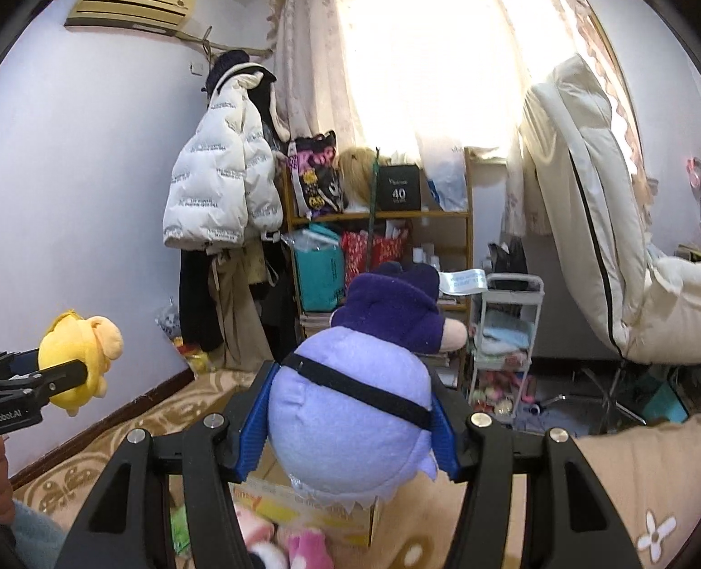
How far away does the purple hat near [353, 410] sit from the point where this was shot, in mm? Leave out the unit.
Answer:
83
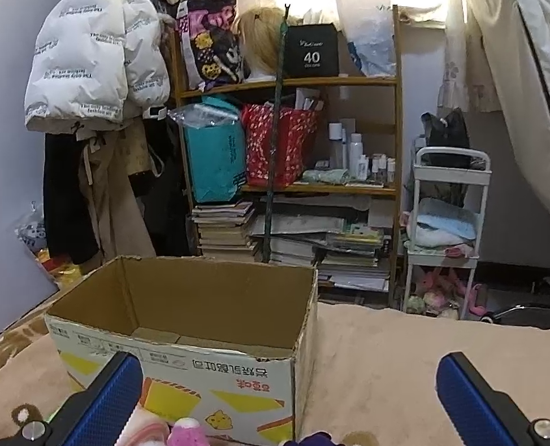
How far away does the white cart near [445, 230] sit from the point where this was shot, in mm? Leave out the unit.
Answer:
833
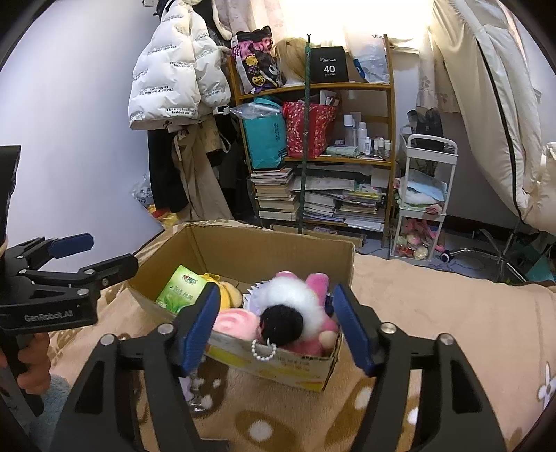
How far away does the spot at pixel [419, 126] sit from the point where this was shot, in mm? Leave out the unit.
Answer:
529
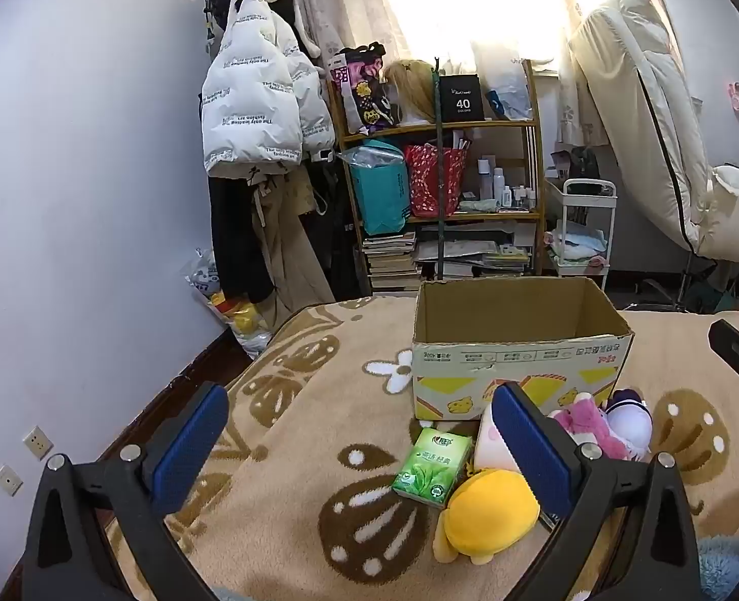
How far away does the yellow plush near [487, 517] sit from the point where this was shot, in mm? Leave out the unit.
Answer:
196
